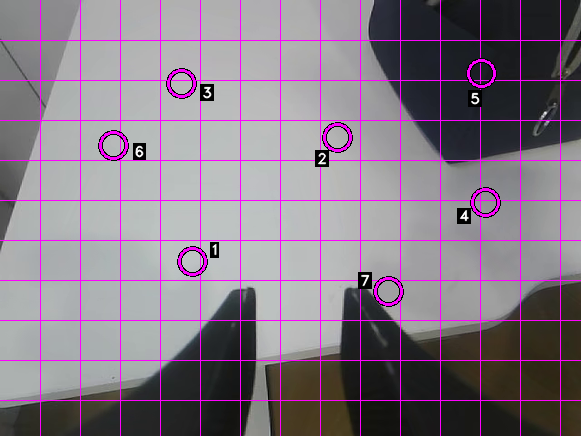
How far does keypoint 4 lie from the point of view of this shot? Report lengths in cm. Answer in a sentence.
Keypoint 4 appears at a camera distance of 40.0 centimeters.

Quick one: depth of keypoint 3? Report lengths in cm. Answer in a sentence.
The depth of keypoint 3 is 54.2 centimeters.

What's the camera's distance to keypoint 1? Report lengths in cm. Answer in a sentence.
Keypoint 1 has a depth from the camera of 38.9 centimeters.

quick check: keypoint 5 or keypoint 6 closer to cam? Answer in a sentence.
When keypoint 5 and keypoint 6 are compared by distance to the camera, the closer is keypoint 5.

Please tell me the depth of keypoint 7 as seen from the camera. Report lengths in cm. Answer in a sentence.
From the viewpoint of this photo, keypoint 7 is 35.7 centimeters away.

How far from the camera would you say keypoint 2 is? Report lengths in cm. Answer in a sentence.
The camera sees keypoint 2 at a depth of 46.5 centimeters.

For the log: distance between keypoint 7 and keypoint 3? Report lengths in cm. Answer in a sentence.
Measured point to point, keypoint 7 and keypoint 3 are 35.3 centimeters apart.

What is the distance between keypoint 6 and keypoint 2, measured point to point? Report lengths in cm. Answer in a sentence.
The segment joining keypoint 6 and keypoint 2 has a length of 24.1 centimeters.

